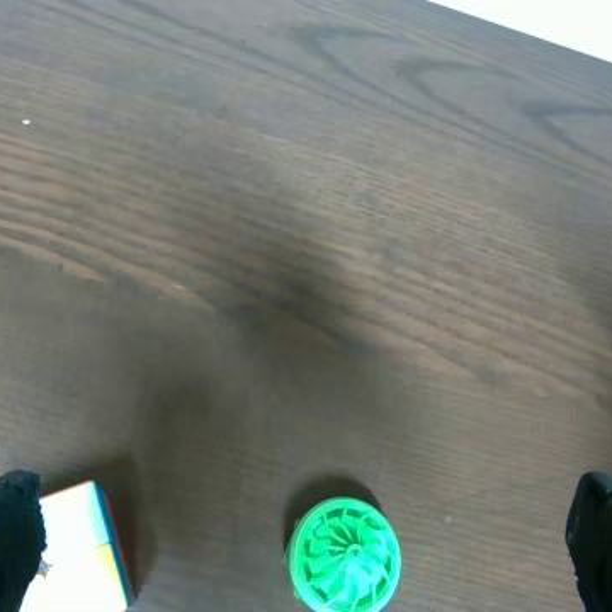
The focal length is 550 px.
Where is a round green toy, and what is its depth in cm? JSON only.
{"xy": [345, 546], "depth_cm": 25.1}
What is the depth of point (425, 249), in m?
0.368
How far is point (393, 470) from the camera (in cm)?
29.8
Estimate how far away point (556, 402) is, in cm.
33.8
